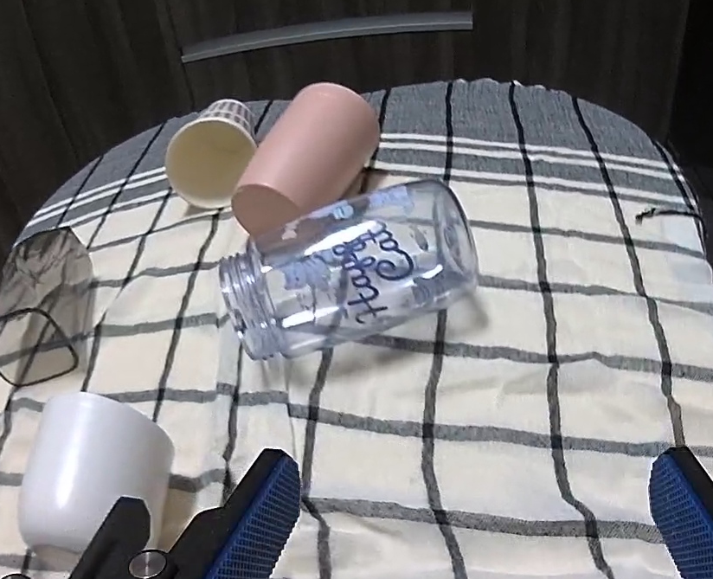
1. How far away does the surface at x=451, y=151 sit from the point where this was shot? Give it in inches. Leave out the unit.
16.1
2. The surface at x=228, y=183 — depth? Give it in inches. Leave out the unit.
15.8
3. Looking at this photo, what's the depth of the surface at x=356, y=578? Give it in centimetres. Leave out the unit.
19.2
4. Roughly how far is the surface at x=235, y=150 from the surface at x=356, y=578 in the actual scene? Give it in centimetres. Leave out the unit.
30.4
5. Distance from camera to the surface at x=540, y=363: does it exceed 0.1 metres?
yes
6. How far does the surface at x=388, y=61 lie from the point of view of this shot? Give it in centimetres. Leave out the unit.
96.5
